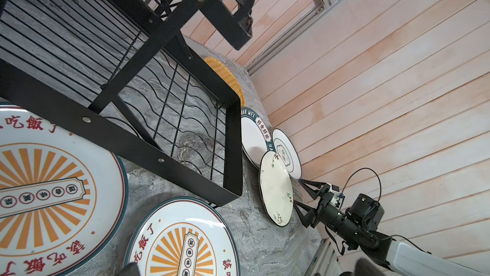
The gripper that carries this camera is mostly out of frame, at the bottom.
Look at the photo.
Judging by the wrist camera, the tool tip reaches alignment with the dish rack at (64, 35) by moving up.
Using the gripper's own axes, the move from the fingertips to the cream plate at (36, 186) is 0.222 metres left, 0.048 metres down and 0.130 metres forward.
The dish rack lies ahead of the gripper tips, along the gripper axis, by 0.314 metres.
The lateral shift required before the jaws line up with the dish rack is 0.277 metres left.
